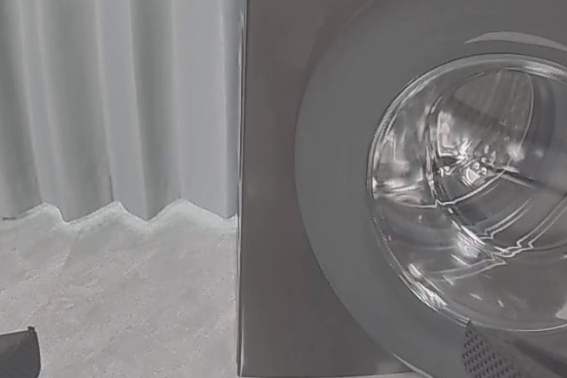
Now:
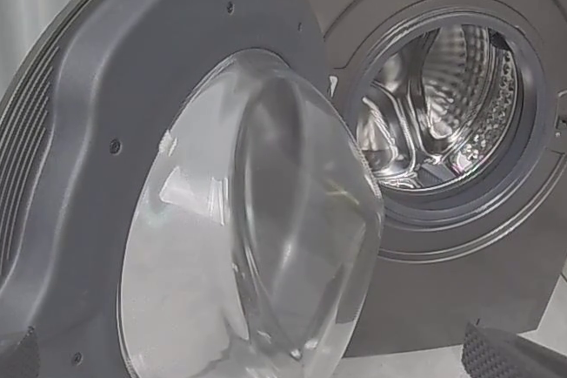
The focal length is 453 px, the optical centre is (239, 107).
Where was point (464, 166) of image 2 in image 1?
[473, 180]
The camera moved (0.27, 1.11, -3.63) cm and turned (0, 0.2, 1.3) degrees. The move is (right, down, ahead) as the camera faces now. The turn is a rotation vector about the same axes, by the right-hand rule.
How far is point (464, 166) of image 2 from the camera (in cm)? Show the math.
Same point in image 1: (473, 180)
Lens distortion: too large to triangulate
Depth ≈ 73.2 cm
